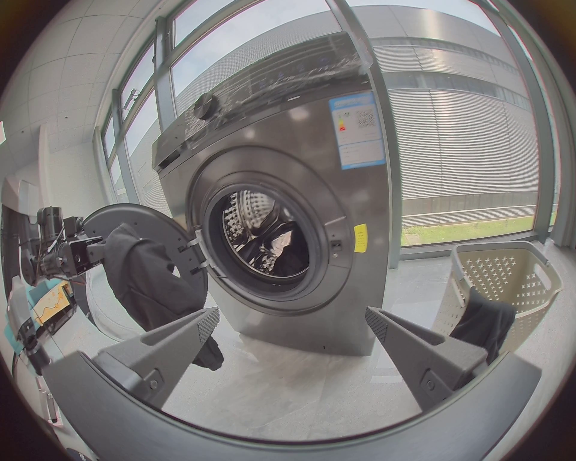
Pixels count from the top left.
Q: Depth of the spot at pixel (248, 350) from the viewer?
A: 55.0 cm
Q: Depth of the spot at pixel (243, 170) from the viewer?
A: 29.5 cm
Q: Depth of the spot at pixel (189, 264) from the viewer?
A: 40.0 cm
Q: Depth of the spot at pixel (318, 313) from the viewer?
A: 37.7 cm
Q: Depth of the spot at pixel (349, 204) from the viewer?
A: 24.5 cm
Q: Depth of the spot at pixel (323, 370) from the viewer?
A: 41.7 cm
